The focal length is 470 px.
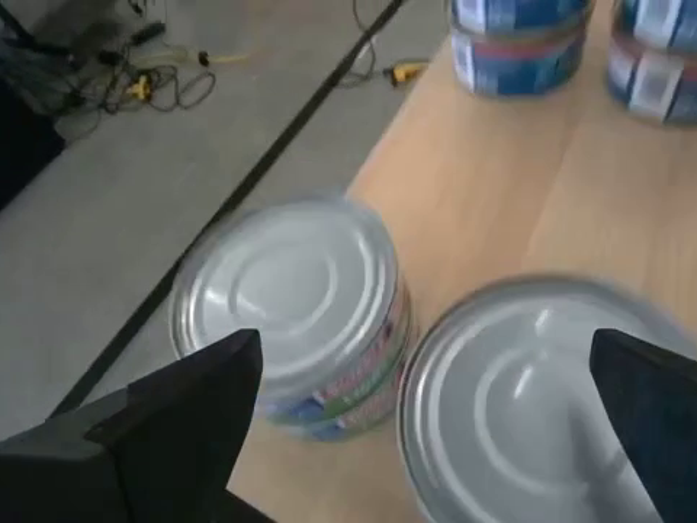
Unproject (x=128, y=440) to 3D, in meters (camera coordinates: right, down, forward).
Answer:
(-0.028, 0.023, 0.062)

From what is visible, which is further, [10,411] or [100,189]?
[100,189]

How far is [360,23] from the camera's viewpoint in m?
2.148

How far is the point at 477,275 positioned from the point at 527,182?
6.2 cm

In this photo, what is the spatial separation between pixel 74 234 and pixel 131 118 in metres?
0.640

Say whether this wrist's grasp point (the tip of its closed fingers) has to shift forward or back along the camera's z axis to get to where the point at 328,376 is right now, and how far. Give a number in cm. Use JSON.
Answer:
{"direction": "forward", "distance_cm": 3.9}

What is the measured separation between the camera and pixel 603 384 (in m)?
0.097

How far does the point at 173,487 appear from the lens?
73 millimetres

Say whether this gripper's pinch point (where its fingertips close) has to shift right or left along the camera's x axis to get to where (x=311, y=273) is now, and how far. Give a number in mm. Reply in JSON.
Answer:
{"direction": "left", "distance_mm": 32}

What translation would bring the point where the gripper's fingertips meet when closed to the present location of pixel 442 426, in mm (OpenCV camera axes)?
(7, 26, 22)

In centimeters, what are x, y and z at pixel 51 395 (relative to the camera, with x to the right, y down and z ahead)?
(-90.6, 41.3, 150.4)

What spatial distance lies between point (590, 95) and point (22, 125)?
7.679 feet

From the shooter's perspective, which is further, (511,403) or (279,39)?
(279,39)

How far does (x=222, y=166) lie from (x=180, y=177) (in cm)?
17.6

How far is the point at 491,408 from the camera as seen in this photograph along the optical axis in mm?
128

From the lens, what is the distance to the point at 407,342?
18.5cm

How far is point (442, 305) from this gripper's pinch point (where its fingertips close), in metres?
0.111

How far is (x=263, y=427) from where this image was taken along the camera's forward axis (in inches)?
8.18

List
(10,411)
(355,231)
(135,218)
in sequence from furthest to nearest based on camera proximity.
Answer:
(135,218) → (10,411) → (355,231)

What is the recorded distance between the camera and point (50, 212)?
6.555ft

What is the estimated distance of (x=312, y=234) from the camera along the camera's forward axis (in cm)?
17.6

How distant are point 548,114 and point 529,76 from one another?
0.94 inches

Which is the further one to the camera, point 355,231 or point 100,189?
point 100,189

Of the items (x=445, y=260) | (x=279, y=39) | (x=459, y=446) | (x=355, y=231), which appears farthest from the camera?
(x=279, y=39)

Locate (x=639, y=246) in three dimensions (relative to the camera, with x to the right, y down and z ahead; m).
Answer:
(0.133, -0.007, 0.204)

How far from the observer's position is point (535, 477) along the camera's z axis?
0.383 ft
